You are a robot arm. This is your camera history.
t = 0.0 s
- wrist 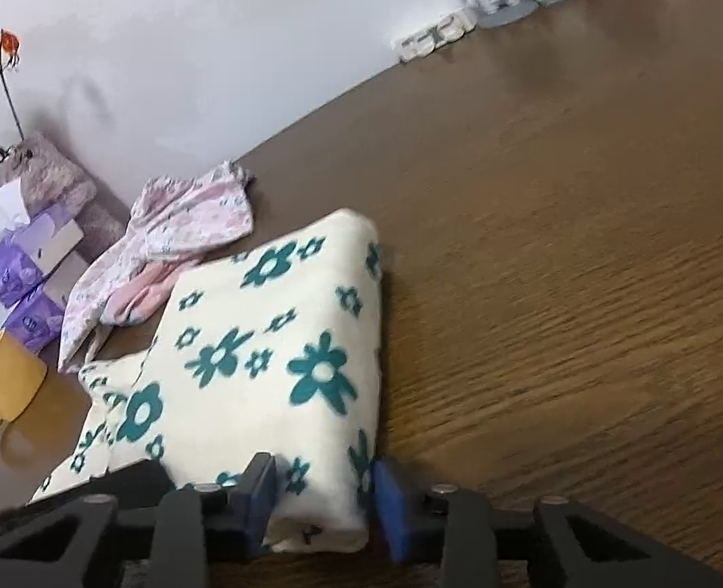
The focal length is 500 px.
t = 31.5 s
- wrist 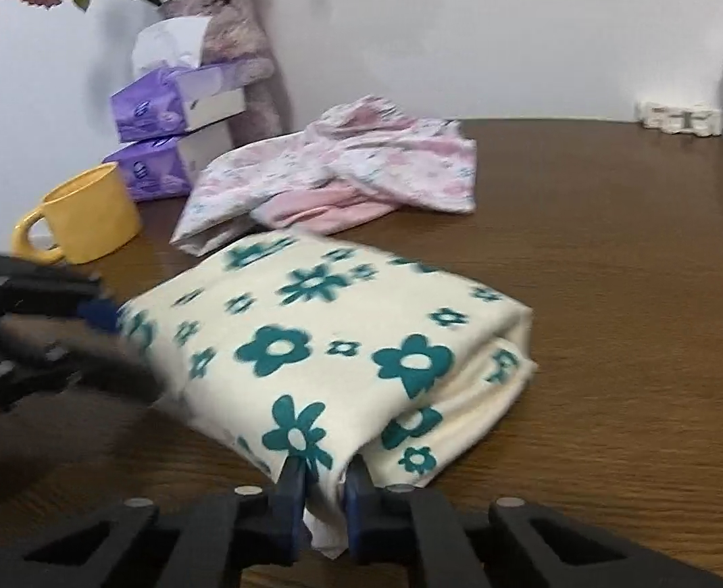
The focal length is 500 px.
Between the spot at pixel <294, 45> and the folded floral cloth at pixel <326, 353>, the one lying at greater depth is the spot at pixel <294, 45>.
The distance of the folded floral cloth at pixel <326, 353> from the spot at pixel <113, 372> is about 101 millimetres.
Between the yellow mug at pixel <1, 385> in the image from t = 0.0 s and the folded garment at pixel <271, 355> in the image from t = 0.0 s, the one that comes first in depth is the folded garment.
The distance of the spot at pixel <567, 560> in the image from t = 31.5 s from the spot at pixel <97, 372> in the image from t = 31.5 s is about 193 millimetres.
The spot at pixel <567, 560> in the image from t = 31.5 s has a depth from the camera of 70 millimetres.
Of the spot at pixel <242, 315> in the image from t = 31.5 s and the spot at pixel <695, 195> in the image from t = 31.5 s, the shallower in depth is the spot at pixel <242, 315> in the image from t = 31.5 s.
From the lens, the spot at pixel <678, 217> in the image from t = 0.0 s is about 190 millimetres away.
